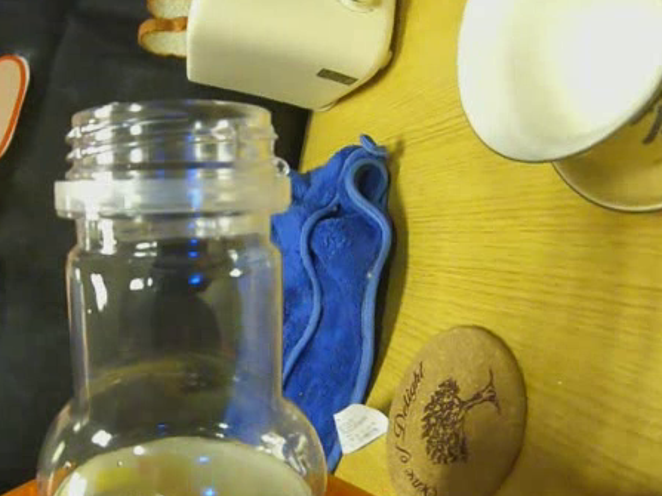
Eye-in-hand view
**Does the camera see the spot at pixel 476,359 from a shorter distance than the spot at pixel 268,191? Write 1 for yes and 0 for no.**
0

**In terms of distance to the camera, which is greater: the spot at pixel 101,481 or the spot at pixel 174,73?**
The spot at pixel 174,73

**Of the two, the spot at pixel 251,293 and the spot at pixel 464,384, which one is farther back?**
The spot at pixel 464,384

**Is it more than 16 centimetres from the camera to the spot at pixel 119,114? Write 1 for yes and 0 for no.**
0

